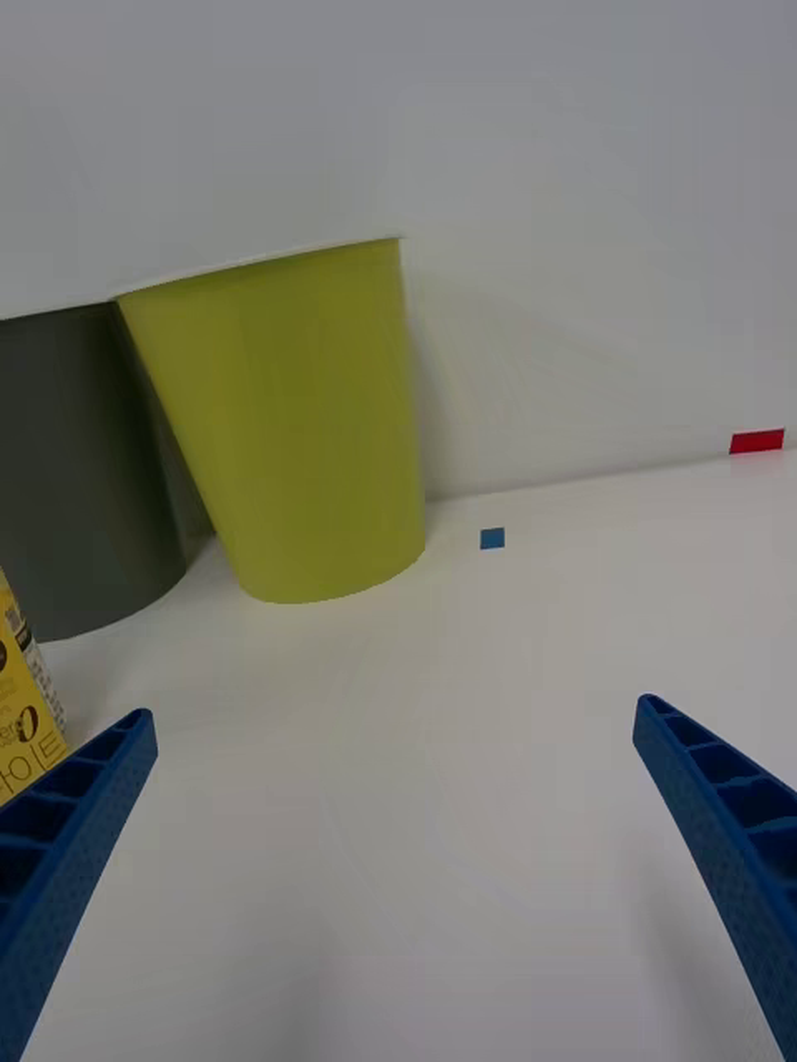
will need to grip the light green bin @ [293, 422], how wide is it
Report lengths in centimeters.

16.6 cm

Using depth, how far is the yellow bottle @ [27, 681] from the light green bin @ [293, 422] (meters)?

0.207 m

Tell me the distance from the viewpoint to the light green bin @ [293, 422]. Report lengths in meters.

0.412 m

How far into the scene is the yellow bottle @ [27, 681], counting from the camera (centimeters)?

32.3 cm

